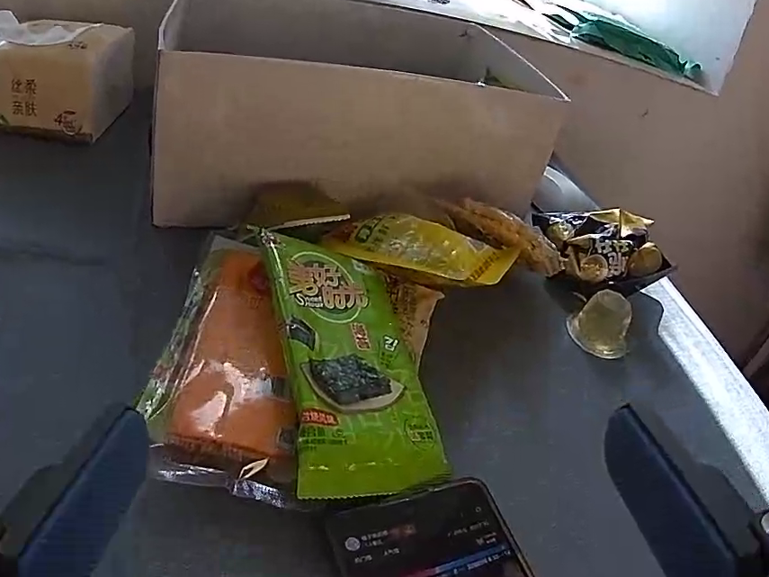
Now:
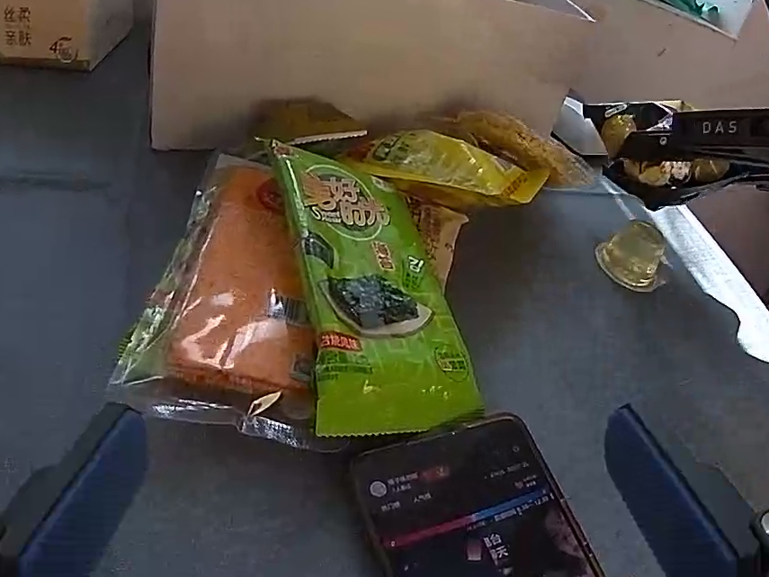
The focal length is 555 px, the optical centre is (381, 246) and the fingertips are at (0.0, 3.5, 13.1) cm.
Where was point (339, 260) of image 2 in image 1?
[320, 342]
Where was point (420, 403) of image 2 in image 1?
[391, 469]
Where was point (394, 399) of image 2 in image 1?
[367, 466]
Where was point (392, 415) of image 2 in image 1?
[365, 480]
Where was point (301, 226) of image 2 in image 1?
[286, 311]
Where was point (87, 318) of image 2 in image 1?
[93, 388]
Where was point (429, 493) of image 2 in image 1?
[398, 548]
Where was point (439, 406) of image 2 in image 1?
[408, 471]
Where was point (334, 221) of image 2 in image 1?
[316, 306]
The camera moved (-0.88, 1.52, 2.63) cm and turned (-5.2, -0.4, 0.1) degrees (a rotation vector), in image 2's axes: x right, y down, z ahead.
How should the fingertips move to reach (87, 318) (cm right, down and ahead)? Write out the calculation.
Same point in image 1: (93, 388)
Lens distortion: too large to triangulate
Depth ≈ 21.4 cm
Right of the camera ≈ -12.7 cm
Down from the camera ≈ 3.1 cm
Offset = (right, down, depth) - fingertips = (-12.7, 3.1, 21.4) - (0.0, 3.5, 13.1) = (-12.7, -0.4, 8.3) cm
Between the fingers? no
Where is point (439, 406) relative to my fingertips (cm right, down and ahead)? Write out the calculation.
Same point in image 1: (408, 471)
Lens distortion: small
With the camera's turn undone = (408, 471) rotated by (5.2, 0.4, -0.1) degrees = (411, 414)
Parallax in x = 411 - 439 = -28 px
Pixels from centre = 411 - 381 = 30 px
Depth = (focal length * move right - pixels from centre * move ahead) / parallax = (555 * (-0.88) - 30 * 2.63) / (-28) = (-488.4 - 78.9) / (-28) = -567.3 / (-28) = 20.3 cm
Right of the camera ≈ 2.2 cm
Down from the camera ≈ 6.0 cm
Offset = (right, down, depth) - fingertips = (2.2, 6.0, 20.3) - (0.0, 3.5, 13.1) = (2.2, 2.5, 7.2) cm
Between the fingers? no
